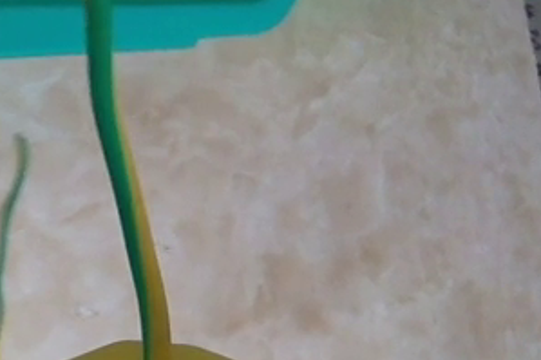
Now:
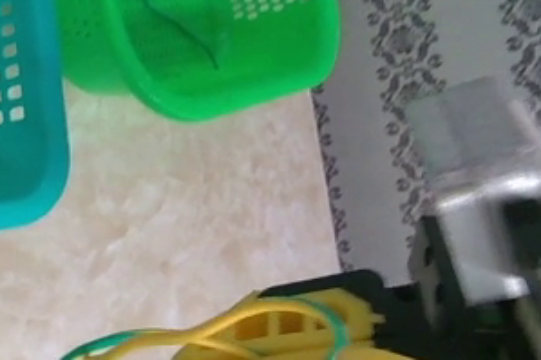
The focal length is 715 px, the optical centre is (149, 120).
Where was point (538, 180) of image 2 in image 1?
moved
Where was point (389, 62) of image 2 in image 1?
out of view
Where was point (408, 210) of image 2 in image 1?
out of view
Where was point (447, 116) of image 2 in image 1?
moved
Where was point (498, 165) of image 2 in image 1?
out of view
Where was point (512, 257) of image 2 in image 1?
moved
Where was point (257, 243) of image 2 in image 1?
[464, 113]
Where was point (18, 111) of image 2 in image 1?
out of view
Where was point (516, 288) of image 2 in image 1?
out of view
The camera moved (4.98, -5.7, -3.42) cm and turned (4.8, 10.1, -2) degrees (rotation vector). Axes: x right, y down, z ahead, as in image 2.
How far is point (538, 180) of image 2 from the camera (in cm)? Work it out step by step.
In image 1: it moved, so can't triangulate
Depth by eye ≈ 14.8 cm
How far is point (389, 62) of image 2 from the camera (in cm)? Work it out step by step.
In image 1: out of view, so can't triangulate
Depth by eye ≈ 75.0 cm
